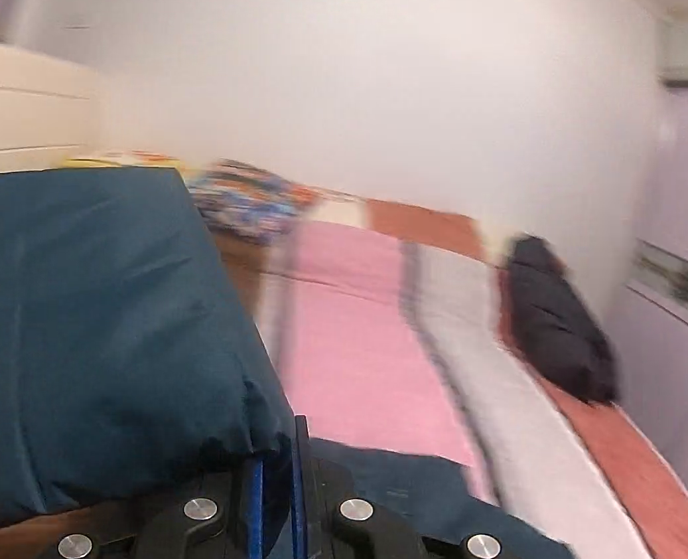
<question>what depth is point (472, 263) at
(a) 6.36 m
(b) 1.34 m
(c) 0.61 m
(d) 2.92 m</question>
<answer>b</answer>
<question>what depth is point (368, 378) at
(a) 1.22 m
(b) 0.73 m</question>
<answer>b</answer>
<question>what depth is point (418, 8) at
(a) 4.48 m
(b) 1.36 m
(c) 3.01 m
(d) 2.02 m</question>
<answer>b</answer>
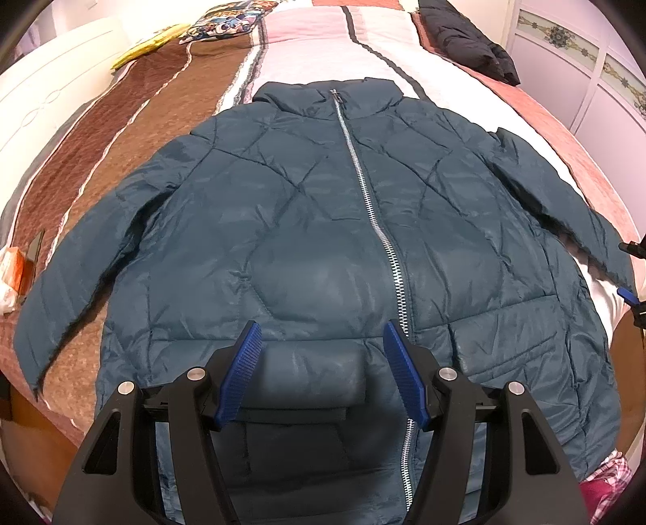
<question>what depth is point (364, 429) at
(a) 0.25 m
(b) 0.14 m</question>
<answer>b</answer>
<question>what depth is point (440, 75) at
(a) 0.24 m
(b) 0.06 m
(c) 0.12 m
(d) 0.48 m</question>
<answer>d</answer>
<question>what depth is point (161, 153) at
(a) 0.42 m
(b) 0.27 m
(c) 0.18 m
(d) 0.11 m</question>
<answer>b</answer>
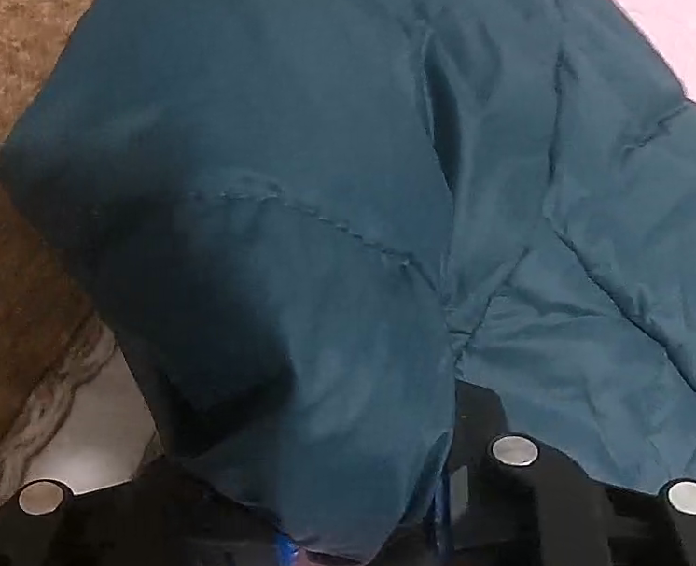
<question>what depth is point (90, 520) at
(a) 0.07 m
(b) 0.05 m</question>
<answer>a</answer>
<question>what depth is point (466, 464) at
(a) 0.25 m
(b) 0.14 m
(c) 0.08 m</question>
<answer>c</answer>
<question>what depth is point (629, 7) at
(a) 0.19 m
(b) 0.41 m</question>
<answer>b</answer>
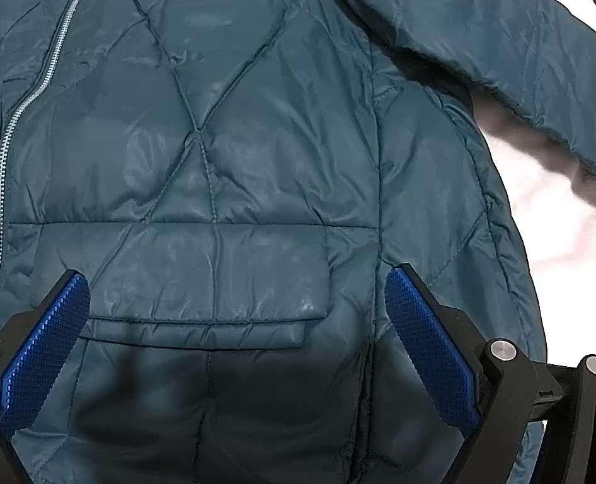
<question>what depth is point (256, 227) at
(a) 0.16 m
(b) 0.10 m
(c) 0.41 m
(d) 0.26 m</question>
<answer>a</answer>
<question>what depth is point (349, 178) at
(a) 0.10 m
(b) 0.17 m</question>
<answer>b</answer>
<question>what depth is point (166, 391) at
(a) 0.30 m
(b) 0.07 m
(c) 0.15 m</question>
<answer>c</answer>
